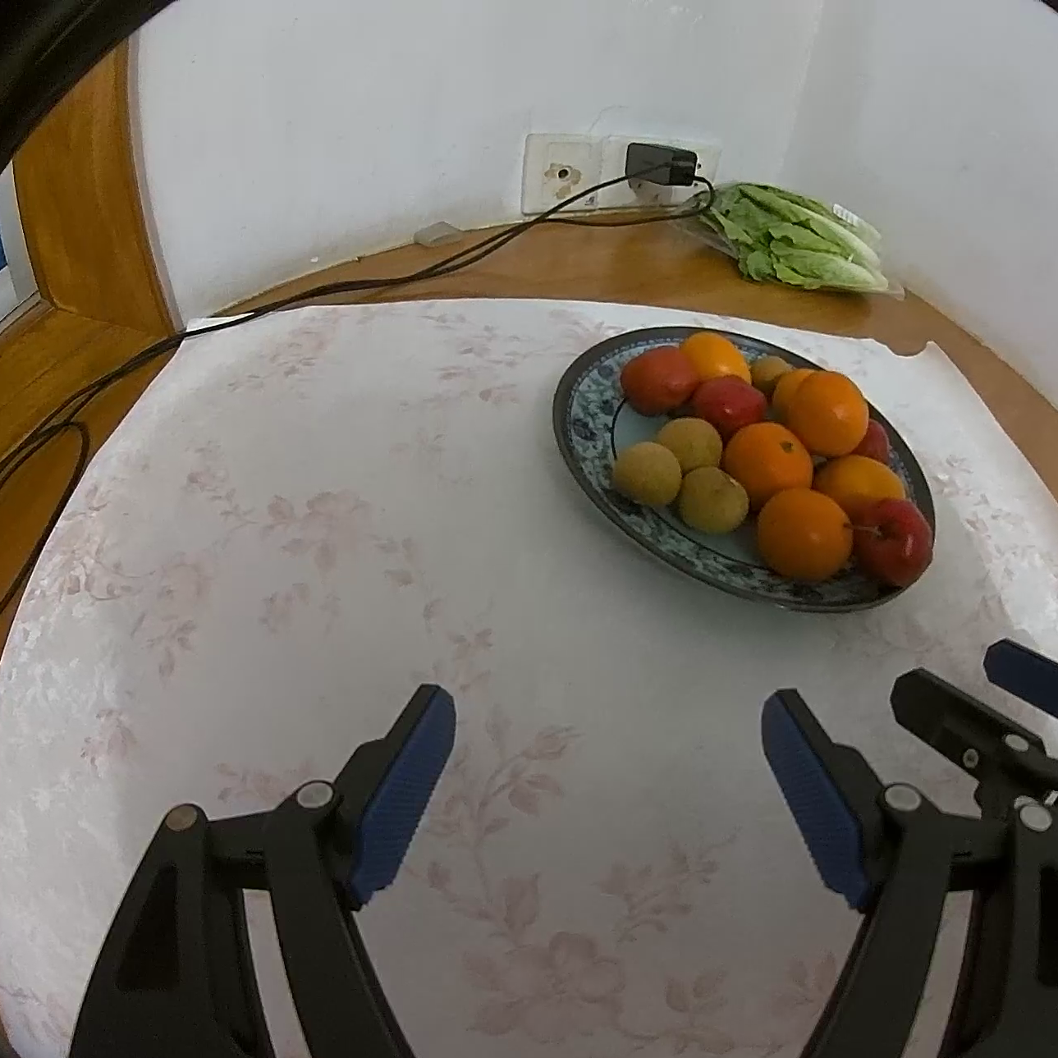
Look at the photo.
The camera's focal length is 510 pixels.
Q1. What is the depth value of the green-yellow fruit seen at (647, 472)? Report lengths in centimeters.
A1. 17 centimeters

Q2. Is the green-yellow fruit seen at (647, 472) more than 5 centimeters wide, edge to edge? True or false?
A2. false

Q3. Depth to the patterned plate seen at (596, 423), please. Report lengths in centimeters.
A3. 21 centimeters

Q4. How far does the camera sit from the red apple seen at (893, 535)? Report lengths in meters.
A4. 0.15 meters

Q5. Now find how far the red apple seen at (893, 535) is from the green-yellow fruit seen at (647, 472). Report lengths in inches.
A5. 3 inches

